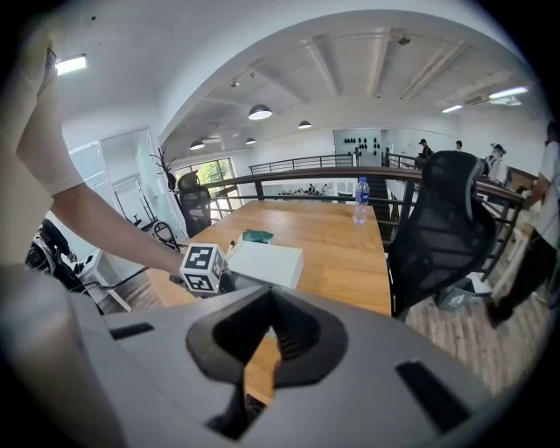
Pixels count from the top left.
Distance of the point at (184, 223) relative to the point at (219, 121)?
A. 7.53 m
B. 4.33 m
C. 13.08 m
-> B
is the point at (190, 122) behind the point at (174, 297) depth-wise
A. Yes
B. No
-> A
Give me the range from the camera to the point at (274, 261).
A. 0.61 m
B. 0.40 m
-> B
Camera distance of the point at (219, 121)?
A. 4.14 m
B. 1.92 m
C. 0.42 m
D. 0.90 m
-> A
Please determine how far apart the point at (190, 122) and the point at (293, 187) are.
A. 2.55 m
B. 5.06 m
-> B
Give the depth of the point at (293, 187) relative to the camera.
A. 9.10 m
B. 13.25 m
C. 6.25 m
-> C
Which object has the greater depth, the point at (184, 223) or the point at (326, 157)?
A. the point at (184, 223)
B. the point at (326, 157)
-> B
